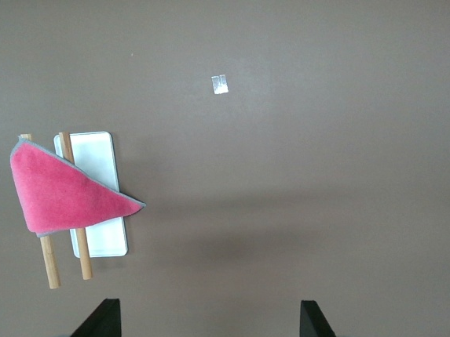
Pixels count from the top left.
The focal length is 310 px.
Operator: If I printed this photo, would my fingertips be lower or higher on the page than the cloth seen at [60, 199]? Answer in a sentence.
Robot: In the photo, the fingertips appear lower than the cloth seen at [60, 199].
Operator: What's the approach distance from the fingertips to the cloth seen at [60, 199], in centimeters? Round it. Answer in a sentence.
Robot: The remaining forward travel before the fingers are even with the cloth seen at [60, 199] is 29 centimeters.
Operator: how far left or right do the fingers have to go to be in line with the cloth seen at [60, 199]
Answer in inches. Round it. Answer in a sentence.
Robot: The lateral move that lines the hand up with the cloth seen at [60, 199] is 10 inches to the left.
